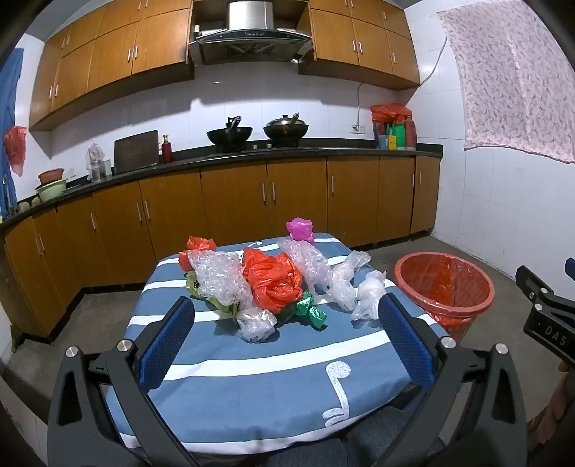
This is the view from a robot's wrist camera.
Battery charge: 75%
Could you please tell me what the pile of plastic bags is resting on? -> The plastic bags are resting on a blue surface with white stripes.
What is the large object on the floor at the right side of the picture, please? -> It is a large, round red tub.
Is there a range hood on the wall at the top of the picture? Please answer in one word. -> Yes
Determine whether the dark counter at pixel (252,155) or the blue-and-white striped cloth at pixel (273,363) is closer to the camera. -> The blue-and-white striped cloth.
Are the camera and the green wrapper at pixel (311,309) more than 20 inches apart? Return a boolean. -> False
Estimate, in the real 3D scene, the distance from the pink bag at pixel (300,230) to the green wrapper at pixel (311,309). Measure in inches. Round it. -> 7 inches.
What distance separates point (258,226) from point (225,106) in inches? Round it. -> 41 inches.
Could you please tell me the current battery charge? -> 75%
